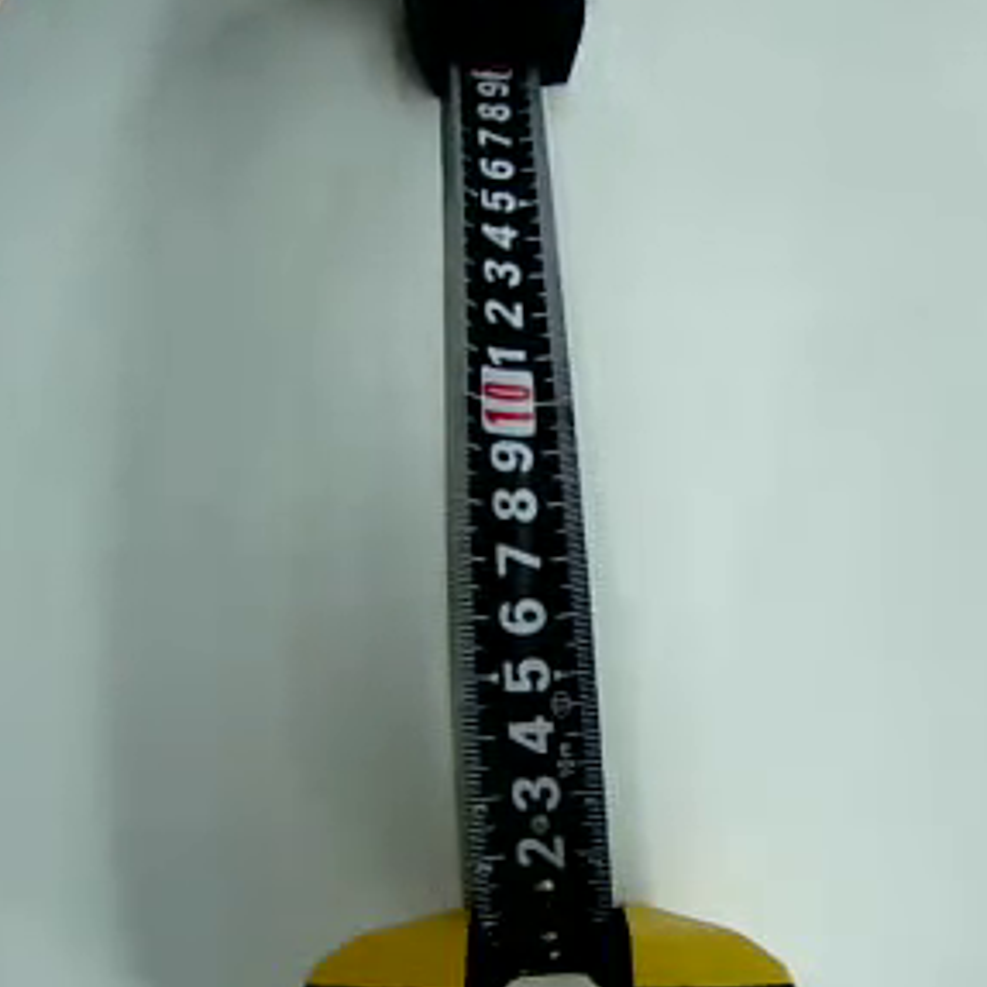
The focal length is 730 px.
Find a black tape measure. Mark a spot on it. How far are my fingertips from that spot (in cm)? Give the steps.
Where the fingertips would meet: at (575, 907), depth ≈ 12.5 cm
Black tape measure: at (527, 696), depth ≈ 11.9 cm
Ahead = object depth - fingertip depth = 11.9 - 12.5 = -0.6 cm
Right of the fingertips ≈ -0.8 cm
Down from the fingertips ≈ -4.2 cm
Total distance = sqrt(ahead^2 + right^2 + down^2) = sqrt((-0.6)^2 + (-0.8)^2 + (-4.2)^2) = 4.3 cm
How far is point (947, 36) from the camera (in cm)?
16.5
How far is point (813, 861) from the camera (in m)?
0.126
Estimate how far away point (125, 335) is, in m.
0.152
